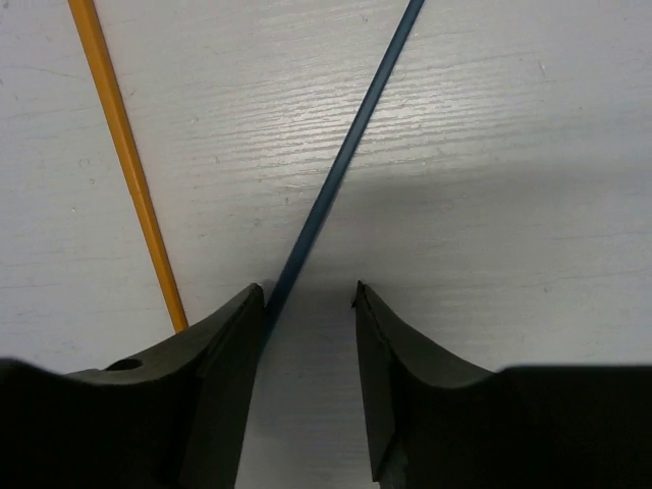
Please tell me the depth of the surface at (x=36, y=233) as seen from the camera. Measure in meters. 0.160 metres
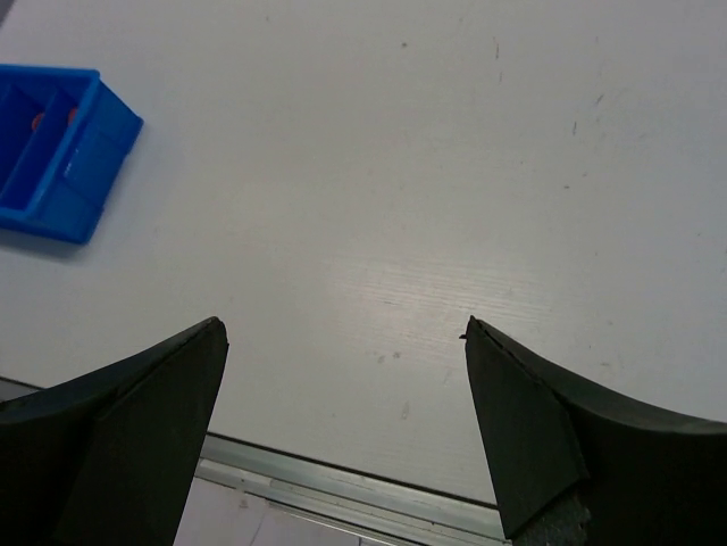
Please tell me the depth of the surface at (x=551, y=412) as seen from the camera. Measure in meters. 0.083 metres
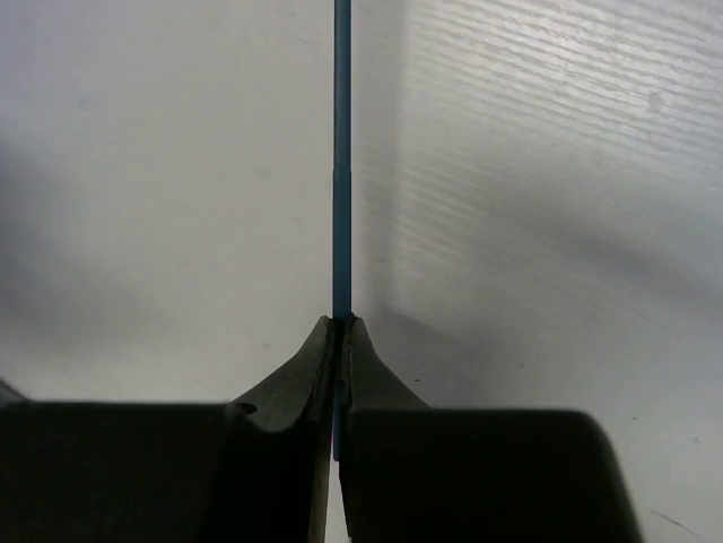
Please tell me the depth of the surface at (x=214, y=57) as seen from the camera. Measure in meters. 0.180 metres
